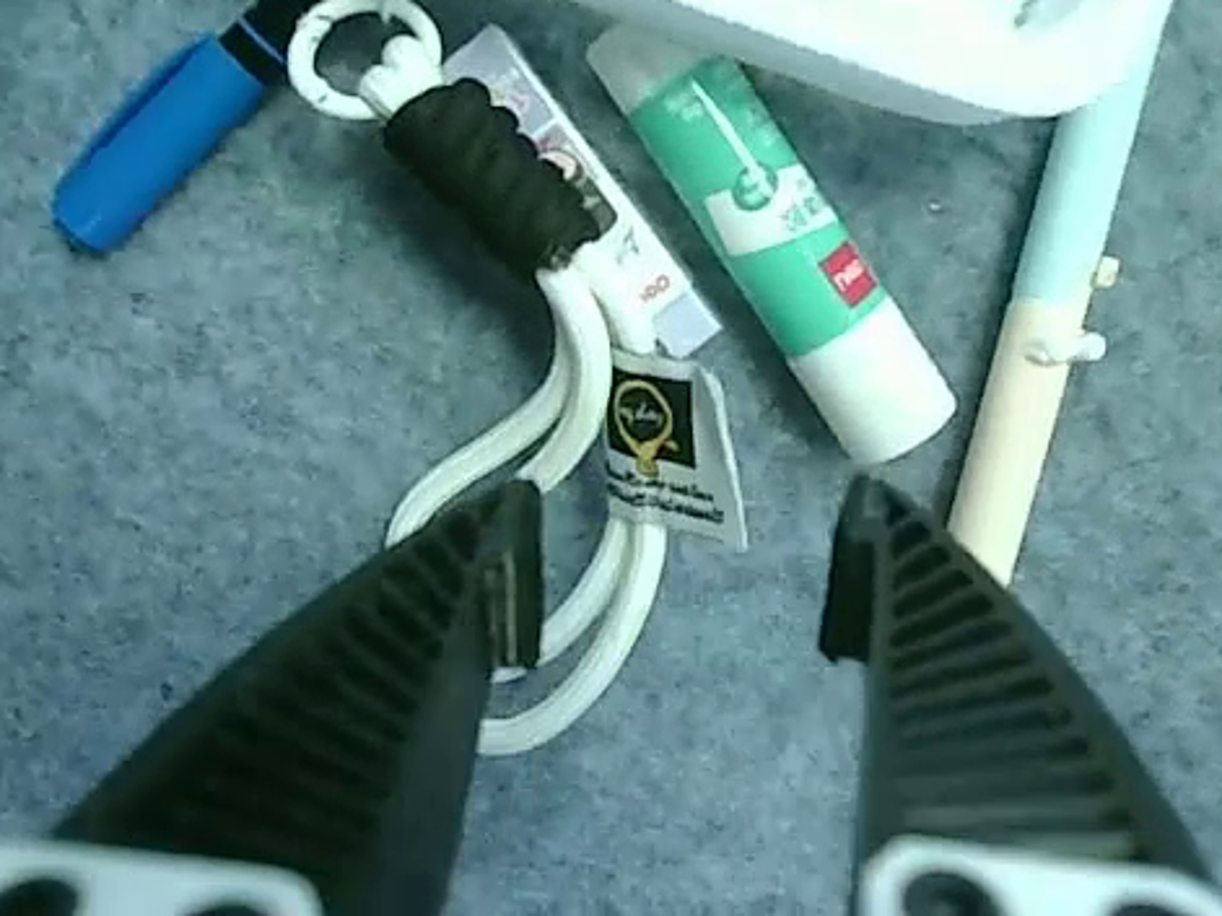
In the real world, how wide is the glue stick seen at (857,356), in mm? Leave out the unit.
19

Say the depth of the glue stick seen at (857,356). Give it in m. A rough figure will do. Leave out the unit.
0.18

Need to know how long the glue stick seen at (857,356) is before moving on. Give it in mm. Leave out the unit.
78

